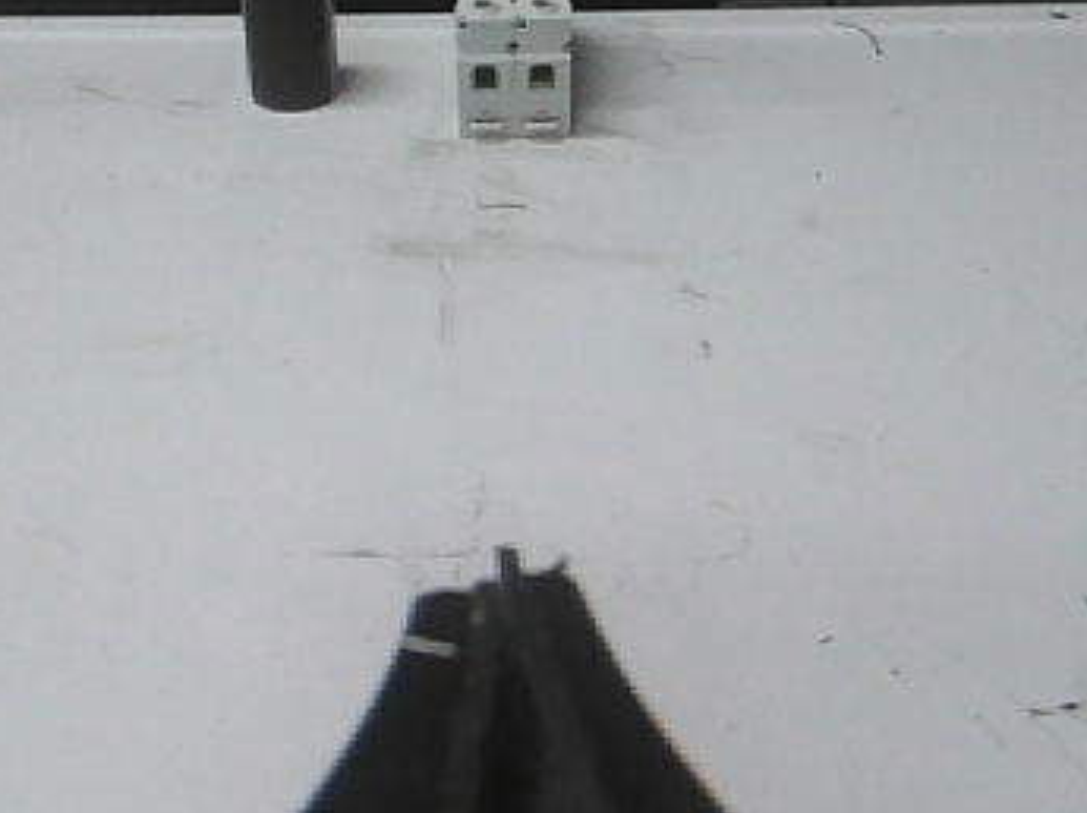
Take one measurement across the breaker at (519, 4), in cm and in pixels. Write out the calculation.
Physical span ≈ 3.3 cm
Endpoints: (458, 4), (568, 4)
Apparent span = 568 - 458 = 110 px
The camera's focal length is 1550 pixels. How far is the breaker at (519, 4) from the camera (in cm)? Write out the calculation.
Depth = focal length · physical span / apparent span = 1550 · 3.3 / 110 = 46.5 cm
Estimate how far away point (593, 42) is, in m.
0.544
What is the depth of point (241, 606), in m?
0.329
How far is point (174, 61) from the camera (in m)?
0.540
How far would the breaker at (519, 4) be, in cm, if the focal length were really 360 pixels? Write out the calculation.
Depth = focal length · physical span / apparent span = 360 · 3.3 / 110 = 10.8 cm
